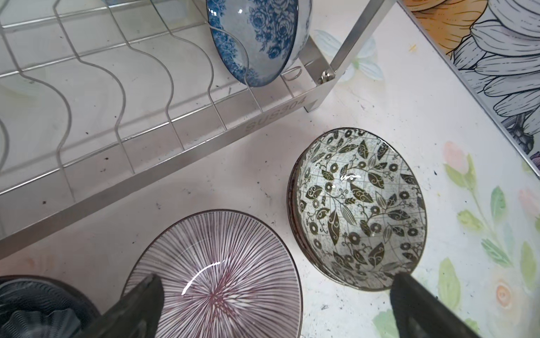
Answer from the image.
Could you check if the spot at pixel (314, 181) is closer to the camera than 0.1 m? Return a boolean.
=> False
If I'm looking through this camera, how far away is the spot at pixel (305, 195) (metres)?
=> 0.219 m
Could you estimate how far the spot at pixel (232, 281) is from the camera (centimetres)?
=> 20.1 cm
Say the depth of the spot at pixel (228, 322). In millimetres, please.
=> 192 mm
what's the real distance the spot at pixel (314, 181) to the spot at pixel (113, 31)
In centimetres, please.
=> 25.4 cm
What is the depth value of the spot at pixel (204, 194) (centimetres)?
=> 22.8 cm
